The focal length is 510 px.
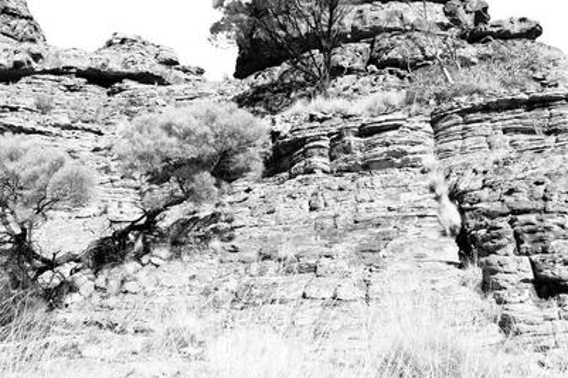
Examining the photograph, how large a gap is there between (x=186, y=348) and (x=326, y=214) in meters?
4.53

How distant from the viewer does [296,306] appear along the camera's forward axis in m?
7.50

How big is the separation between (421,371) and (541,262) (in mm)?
3882

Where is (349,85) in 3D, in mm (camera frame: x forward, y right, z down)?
(21288, 2723, -4344)

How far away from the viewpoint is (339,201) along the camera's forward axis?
10.2 m

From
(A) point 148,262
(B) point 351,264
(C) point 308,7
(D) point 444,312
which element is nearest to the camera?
(D) point 444,312

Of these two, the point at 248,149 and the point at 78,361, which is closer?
the point at 78,361

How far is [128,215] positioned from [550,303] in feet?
30.9

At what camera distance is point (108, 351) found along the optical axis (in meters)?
6.74

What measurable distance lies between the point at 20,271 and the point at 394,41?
20323mm

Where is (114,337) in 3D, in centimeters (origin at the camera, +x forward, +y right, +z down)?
(730, -246, 215)

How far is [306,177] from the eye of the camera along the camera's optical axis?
11.4 metres

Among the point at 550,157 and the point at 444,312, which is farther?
the point at 550,157

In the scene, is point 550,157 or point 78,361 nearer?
point 78,361

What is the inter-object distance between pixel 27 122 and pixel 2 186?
25.6 ft

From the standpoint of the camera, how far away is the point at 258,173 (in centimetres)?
1221

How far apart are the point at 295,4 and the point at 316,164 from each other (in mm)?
12654

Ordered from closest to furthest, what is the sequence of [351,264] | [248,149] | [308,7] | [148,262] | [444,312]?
1. [444,312]
2. [351,264]
3. [148,262]
4. [248,149]
5. [308,7]

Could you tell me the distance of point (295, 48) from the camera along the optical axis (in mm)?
24386

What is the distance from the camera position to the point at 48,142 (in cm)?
1532

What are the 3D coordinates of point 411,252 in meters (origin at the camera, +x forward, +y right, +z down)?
(8.27, 2.06, 1.03)

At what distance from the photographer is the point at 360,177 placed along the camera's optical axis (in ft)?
35.5

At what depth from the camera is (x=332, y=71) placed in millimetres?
23915
